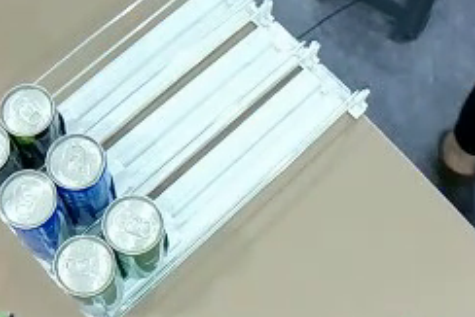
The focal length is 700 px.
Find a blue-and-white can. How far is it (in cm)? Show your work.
Position in the image: (76, 168)
Edges: (57, 189), (105, 167)
Size in pixels = √((105 − 57)² + (189 − 167)²) = 53 px
Actual size ≈ 4.5 cm
Distance from the camera = focal length × actual size ÷ size in pixels = 700 × 4.5 ÷ 53 = 59.4 cm
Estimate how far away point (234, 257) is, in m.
0.71
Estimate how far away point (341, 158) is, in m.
0.76
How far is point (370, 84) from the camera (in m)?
1.78
